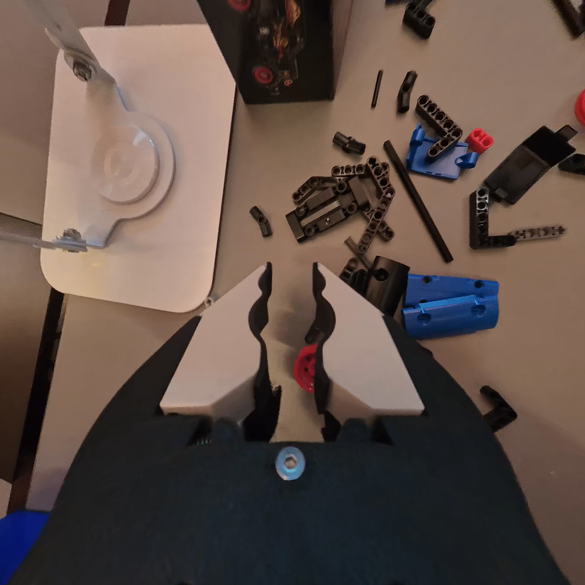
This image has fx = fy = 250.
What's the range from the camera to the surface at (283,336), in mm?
The surface at (283,336) sits about 194 mm away.
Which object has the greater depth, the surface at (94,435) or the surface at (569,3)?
Farther: the surface at (569,3)
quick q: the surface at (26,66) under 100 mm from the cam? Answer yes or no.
no
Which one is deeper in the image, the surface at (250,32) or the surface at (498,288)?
Probably the surface at (498,288).
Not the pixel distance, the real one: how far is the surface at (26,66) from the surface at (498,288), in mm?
roughly 434 mm
